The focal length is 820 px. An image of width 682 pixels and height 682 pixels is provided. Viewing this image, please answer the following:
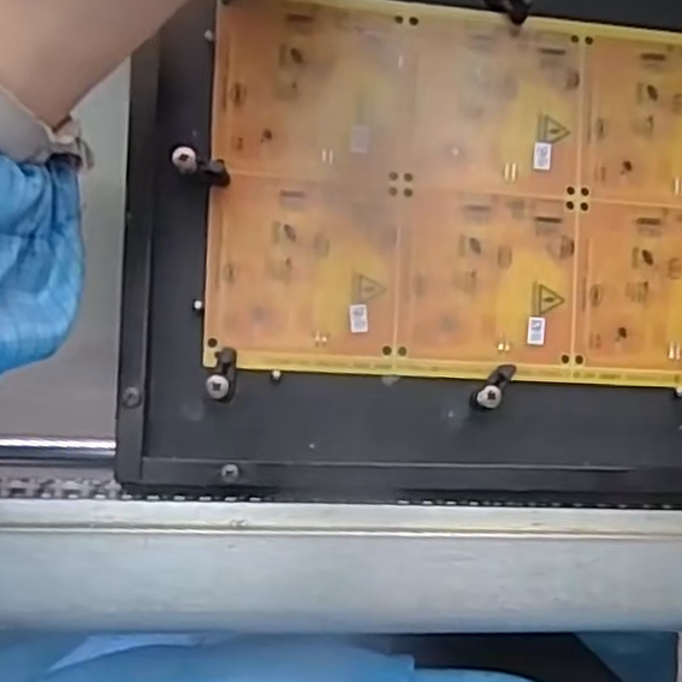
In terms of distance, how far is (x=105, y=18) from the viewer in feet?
0.65

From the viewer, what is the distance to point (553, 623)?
30.3 centimetres

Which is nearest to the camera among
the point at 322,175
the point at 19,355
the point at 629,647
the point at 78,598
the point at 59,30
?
the point at 59,30

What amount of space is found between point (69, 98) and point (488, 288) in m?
0.17

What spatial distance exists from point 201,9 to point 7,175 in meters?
0.14

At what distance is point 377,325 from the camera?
317 millimetres

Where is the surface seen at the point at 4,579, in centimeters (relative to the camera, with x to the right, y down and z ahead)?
(-11.6, 8.3, 29.2)

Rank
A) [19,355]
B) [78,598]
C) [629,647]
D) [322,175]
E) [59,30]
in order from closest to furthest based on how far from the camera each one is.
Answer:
[59,30]
[19,355]
[78,598]
[322,175]
[629,647]

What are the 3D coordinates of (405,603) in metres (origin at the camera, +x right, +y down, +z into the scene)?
(0.025, 0.099, 0.304)

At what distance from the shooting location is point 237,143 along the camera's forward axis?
0.32 meters

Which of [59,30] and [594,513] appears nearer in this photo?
[59,30]

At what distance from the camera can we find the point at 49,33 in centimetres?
19.5

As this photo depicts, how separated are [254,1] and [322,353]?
135 millimetres

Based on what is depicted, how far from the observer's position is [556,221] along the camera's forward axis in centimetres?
32.4

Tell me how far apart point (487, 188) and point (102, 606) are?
0.21 m

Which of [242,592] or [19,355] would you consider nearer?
[19,355]

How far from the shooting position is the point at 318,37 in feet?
1.07

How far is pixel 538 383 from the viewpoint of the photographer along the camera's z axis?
31.9 centimetres

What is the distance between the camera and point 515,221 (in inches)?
12.66

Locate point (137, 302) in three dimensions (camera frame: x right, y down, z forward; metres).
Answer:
(-0.072, -0.013, 0.307)

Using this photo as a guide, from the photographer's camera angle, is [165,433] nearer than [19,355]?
No

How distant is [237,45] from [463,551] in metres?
0.21

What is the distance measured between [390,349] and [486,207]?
0.219 feet
